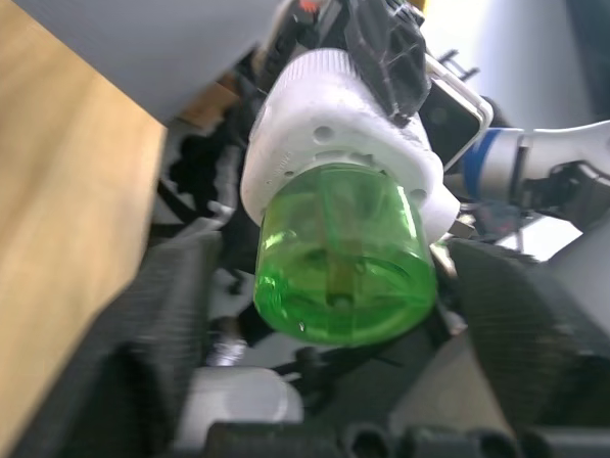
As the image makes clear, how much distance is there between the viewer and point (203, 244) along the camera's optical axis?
99 mm

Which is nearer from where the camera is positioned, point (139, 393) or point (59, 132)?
point (139, 393)

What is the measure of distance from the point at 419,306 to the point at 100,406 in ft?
0.24

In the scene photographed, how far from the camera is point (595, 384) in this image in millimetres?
71

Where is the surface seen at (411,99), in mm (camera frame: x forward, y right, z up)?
(114, 30, 37)

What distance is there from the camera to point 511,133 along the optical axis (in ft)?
1.02

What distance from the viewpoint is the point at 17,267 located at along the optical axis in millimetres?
278

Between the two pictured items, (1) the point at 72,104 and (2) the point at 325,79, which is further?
(1) the point at 72,104

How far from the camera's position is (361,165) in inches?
4.33

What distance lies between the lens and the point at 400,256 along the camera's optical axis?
0.10m

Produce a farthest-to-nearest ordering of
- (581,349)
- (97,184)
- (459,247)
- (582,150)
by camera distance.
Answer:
(97,184) → (582,150) → (459,247) → (581,349)

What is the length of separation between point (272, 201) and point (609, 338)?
8.4 centimetres

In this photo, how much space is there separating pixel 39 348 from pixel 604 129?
0.41 metres

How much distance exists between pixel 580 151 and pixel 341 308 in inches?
10.33

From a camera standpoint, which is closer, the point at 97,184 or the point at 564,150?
the point at 564,150

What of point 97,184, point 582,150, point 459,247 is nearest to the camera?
point 459,247

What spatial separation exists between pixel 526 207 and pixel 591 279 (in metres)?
0.08

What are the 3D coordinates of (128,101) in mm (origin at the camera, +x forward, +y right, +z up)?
(523, -232, 167)

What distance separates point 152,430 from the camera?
78 millimetres

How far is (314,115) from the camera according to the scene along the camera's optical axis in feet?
0.35

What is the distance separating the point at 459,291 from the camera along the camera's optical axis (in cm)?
11.0

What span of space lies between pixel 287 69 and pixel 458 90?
7.5cm

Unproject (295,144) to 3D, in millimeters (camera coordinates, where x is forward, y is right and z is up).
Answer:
(110, -2, 23)
